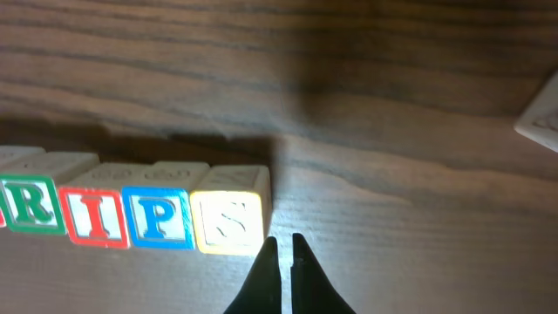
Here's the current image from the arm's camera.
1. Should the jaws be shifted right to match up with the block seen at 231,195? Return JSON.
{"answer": false}
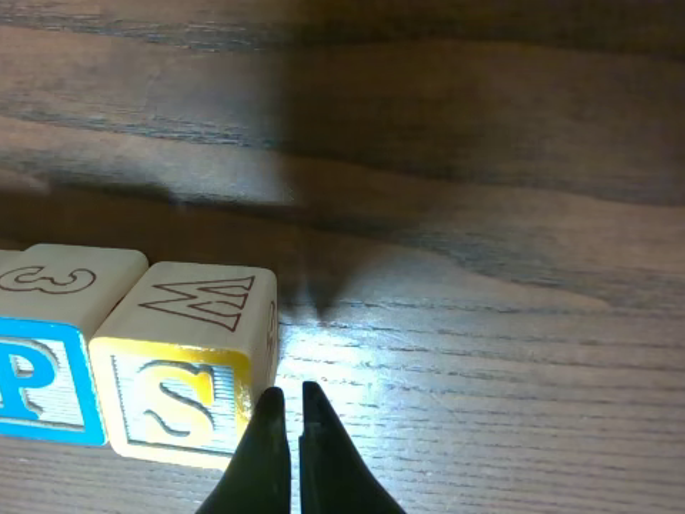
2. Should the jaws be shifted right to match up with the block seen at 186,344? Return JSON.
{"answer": false}
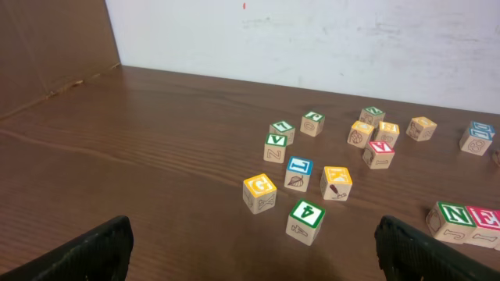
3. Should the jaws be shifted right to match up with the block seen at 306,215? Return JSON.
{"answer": true}
